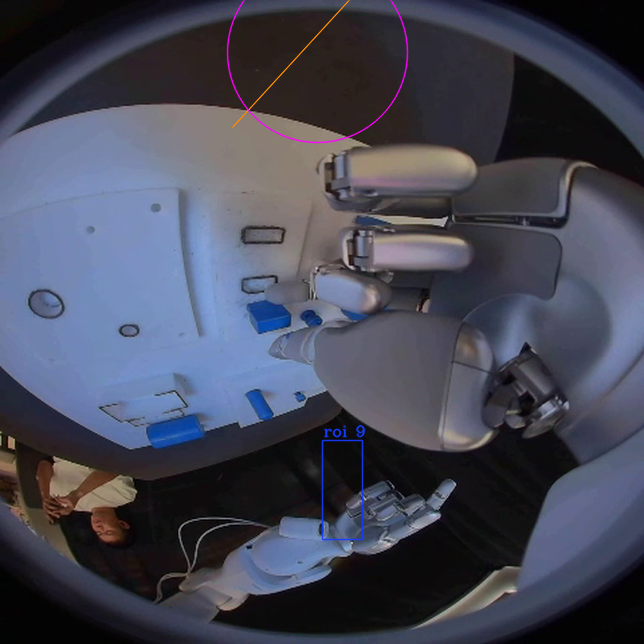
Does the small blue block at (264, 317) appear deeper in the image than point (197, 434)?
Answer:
No
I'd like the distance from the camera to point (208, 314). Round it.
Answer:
Roughly 0.13 metres
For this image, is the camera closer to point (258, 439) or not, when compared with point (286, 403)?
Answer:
No
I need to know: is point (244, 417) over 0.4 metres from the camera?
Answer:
No
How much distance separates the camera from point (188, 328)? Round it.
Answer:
Roughly 0.12 metres
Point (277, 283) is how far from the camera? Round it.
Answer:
Roughly 0.13 metres
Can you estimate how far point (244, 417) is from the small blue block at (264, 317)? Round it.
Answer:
Roughly 0.21 metres
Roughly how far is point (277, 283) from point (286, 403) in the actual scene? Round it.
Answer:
Roughly 0.21 metres
